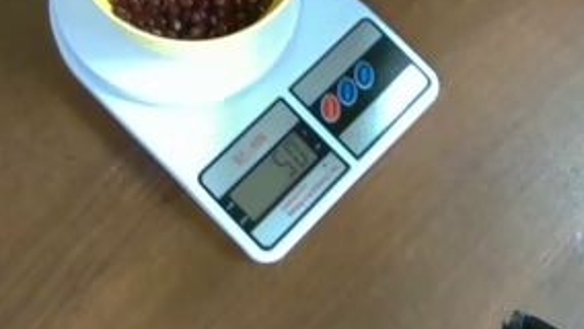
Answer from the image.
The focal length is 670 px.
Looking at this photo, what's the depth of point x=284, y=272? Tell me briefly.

That's 0.378m.

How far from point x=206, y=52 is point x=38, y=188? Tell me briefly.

My estimate is 0.129m.

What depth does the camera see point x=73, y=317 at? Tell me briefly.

0.354m, roughly.

